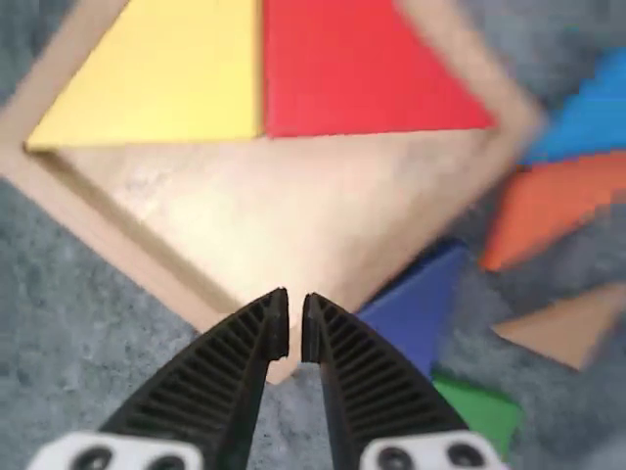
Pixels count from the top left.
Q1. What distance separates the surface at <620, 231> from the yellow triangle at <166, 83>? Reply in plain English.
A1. My estimate is 15.0 centimeters.

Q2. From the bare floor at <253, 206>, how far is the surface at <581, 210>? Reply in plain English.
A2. About 10.2 centimeters apart.

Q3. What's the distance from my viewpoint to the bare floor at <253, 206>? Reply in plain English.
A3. Approximately 14.1 centimeters.

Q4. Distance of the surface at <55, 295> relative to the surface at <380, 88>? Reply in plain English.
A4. About 12.6 centimeters apart.

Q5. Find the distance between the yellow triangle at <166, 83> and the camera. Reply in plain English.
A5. 12.4 centimeters, roughly.

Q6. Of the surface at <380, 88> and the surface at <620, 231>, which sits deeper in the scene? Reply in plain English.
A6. The surface at <620, 231> is the farther one.

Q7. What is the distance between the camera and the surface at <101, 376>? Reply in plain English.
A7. Roughly 16.2 centimeters from the viewpoint.

